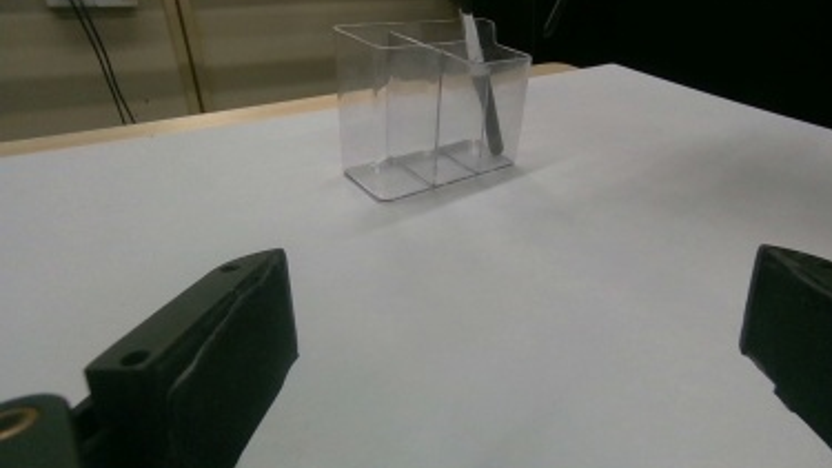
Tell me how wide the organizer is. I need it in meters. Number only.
0.131
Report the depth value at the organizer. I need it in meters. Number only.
0.305
